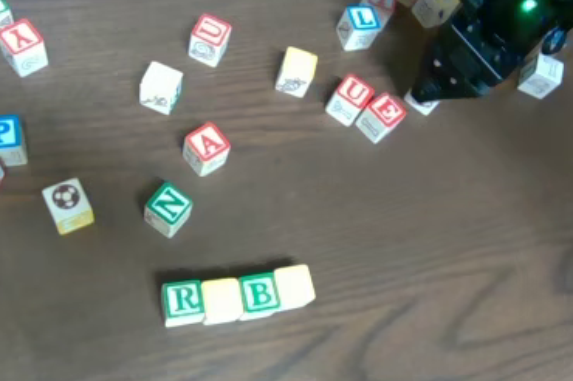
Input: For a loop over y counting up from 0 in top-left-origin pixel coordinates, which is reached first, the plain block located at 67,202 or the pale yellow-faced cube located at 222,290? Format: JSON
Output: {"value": "the plain block"}
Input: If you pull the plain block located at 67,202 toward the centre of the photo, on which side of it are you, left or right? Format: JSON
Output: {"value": "right"}
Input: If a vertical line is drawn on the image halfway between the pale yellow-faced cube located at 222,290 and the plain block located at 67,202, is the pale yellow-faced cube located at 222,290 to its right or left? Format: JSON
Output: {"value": "right"}
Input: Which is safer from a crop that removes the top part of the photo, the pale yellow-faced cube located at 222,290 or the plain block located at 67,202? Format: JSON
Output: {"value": "the pale yellow-faced cube"}
